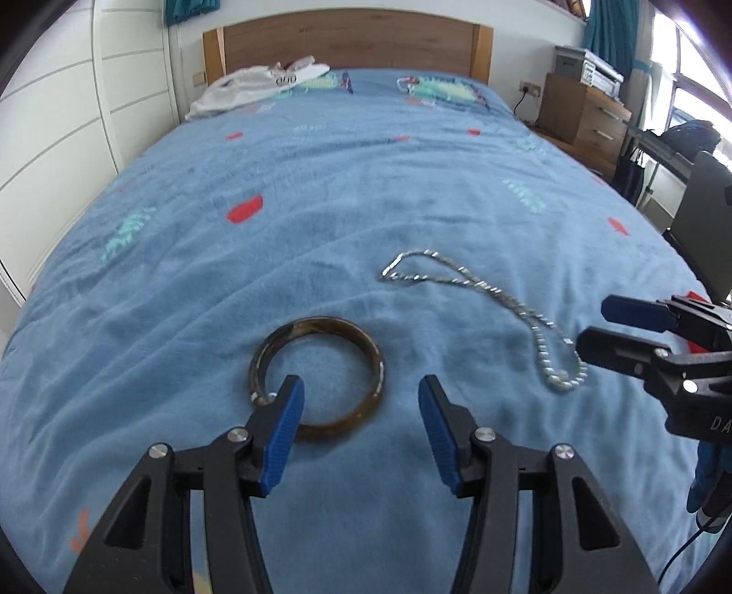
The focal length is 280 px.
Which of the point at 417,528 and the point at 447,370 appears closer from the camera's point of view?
the point at 417,528

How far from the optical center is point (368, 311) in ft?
0.582

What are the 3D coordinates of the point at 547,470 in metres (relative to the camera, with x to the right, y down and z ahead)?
(0.055, 0.048, 0.059)

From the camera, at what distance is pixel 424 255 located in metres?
0.211

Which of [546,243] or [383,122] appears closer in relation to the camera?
[546,243]

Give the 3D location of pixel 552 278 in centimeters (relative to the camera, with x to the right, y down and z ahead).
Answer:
(16.4, -2.5, 20.2)

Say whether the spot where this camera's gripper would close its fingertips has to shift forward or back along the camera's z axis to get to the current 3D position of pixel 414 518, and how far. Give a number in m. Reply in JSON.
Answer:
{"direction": "back", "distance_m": 0.028}

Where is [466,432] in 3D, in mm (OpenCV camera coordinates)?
(32, 39, 77)

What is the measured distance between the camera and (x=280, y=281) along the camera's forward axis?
18.6cm

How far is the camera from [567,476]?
0.051 m

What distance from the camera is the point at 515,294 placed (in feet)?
0.615

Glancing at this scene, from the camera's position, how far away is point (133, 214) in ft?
0.931

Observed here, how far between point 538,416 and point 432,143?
449mm

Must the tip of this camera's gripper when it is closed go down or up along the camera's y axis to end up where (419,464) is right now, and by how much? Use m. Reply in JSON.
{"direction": "down", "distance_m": 0.041}

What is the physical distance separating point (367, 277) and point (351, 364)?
0.067 m

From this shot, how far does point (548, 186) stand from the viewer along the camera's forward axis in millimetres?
352

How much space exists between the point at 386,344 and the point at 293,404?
0.249ft

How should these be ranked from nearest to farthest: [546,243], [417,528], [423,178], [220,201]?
[417,528] → [546,243] → [220,201] → [423,178]

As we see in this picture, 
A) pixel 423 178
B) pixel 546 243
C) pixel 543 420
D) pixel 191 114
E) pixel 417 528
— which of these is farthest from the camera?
pixel 191 114

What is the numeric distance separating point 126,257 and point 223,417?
0.741 feet

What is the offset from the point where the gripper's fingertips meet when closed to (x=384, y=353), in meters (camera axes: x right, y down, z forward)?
(0.013, -0.009, 0.029)

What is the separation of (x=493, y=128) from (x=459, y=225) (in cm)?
61.6

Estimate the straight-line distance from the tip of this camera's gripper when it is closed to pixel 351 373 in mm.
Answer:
21

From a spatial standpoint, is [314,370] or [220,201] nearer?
[314,370]

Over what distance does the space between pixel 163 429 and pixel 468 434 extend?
0.153 meters

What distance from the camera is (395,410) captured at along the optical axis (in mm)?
137

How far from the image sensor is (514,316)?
17.5 centimetres
